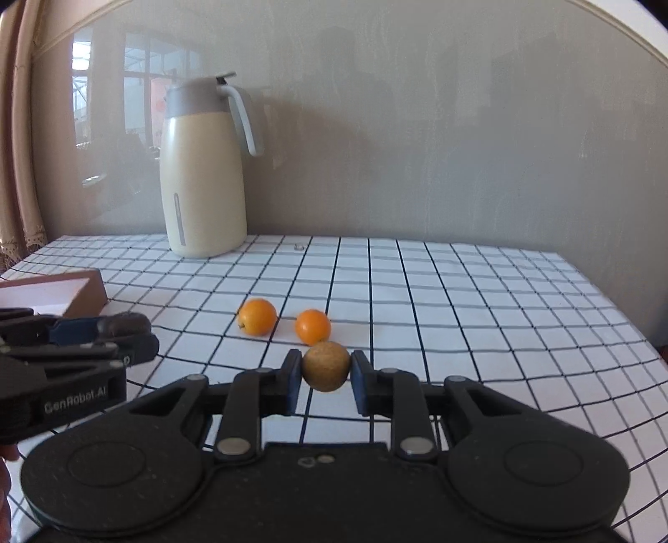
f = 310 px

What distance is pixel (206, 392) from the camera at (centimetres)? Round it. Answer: 8 centimeters
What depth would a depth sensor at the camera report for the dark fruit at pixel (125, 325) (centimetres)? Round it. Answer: 17 centimeters
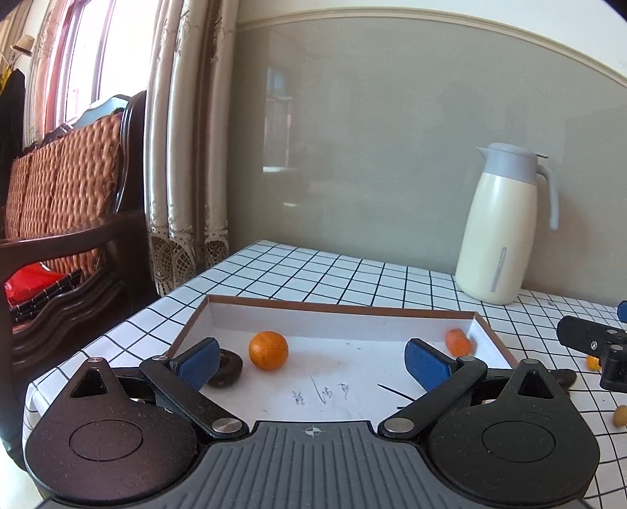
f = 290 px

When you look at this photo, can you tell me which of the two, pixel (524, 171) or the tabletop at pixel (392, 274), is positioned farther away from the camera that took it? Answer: the tabletop at pixel (392, 274)
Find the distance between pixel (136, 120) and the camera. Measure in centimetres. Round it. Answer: 56 centimeters
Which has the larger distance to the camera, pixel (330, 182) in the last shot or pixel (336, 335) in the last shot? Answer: pixel (330, 182) in the last shot
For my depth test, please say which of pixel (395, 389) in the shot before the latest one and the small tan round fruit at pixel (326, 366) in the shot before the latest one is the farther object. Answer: the small tan round fruit at pixel (326, 366) in the shot before the latest one
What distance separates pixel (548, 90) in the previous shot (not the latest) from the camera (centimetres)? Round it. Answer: 37 centimeters
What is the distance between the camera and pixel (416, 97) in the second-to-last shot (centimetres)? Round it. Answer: 42 centimeters
